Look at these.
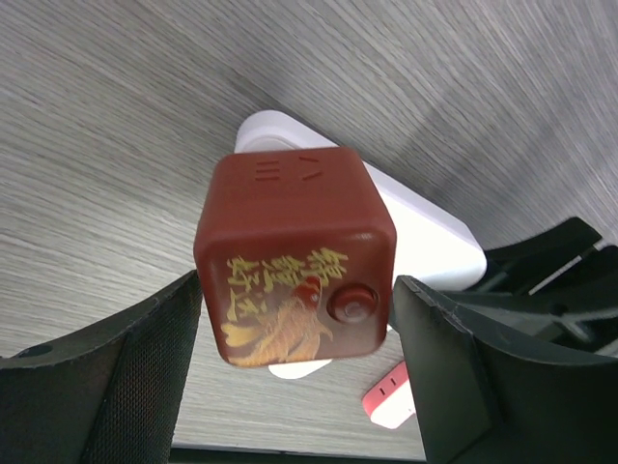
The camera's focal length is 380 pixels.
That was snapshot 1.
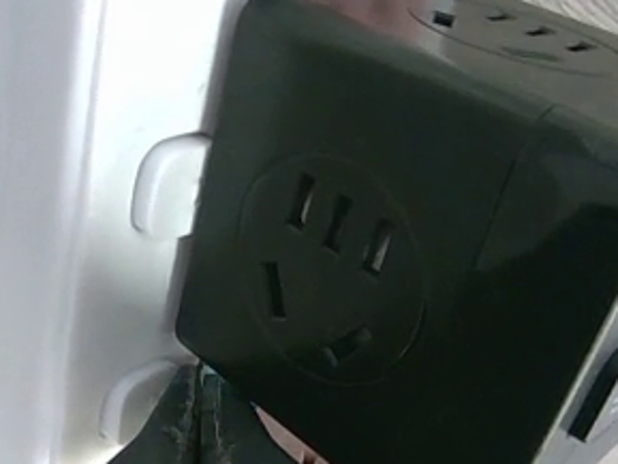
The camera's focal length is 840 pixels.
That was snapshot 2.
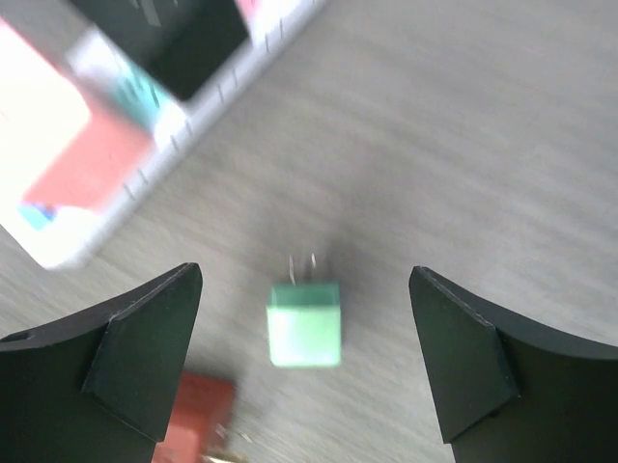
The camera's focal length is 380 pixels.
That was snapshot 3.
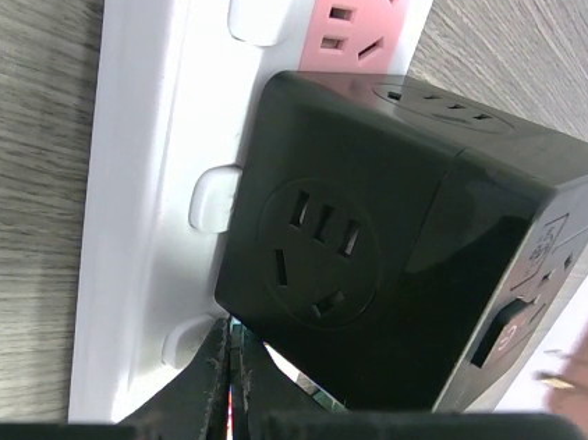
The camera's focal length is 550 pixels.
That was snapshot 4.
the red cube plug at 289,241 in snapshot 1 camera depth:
106 millimeters
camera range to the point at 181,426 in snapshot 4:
73 millimeters
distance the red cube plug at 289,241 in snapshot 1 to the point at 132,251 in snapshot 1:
111 millimeters
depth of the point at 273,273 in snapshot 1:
110 millimeters
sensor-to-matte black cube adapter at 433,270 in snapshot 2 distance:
103 millimeters
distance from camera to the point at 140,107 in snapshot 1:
153 millimeters
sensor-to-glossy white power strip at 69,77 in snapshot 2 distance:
104 millimeters
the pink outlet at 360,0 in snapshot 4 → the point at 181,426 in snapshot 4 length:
98 millimeters
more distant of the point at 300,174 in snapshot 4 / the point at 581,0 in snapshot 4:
the point at 581,0 in snapshot 4
